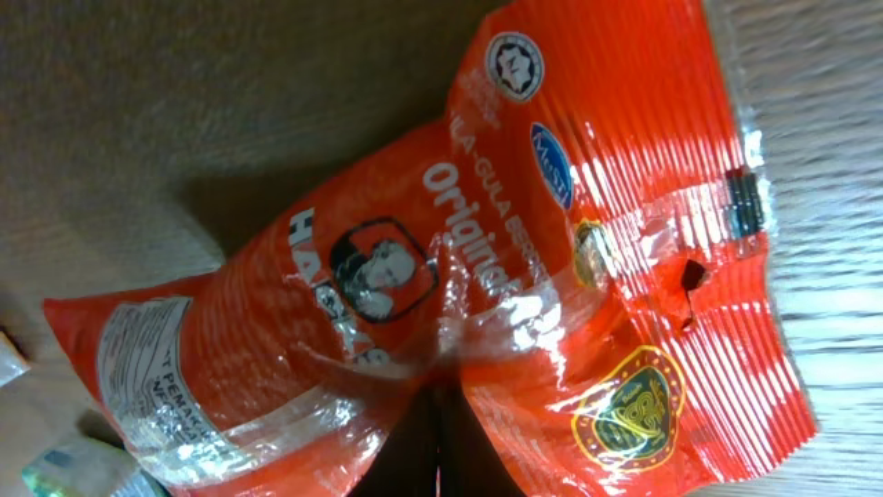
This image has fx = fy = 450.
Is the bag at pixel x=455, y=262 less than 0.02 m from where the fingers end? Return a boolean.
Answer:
false
